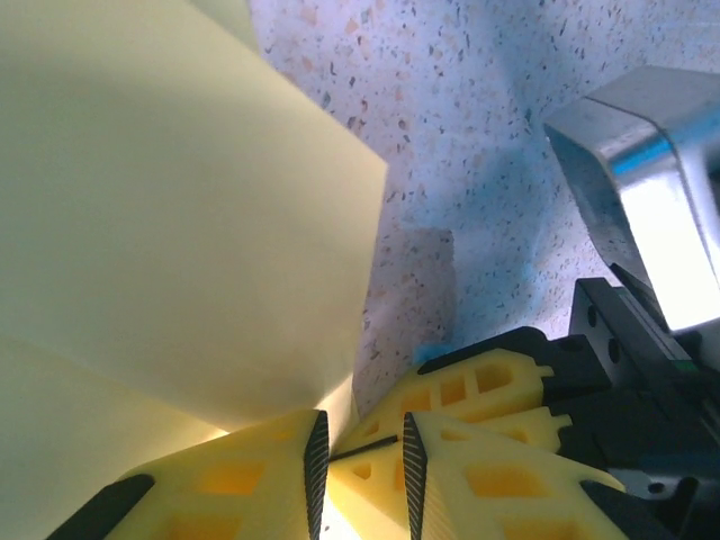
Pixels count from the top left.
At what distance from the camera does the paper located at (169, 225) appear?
0.07 metres
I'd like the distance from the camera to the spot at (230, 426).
0.09 metres
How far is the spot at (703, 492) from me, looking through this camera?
0.08 metres
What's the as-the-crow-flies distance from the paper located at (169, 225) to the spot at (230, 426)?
0.05 metres
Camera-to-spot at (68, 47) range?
0.06 metres
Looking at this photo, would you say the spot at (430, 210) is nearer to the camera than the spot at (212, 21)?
no
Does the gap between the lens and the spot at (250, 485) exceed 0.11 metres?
no
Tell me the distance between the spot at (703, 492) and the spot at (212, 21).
0.12 metres
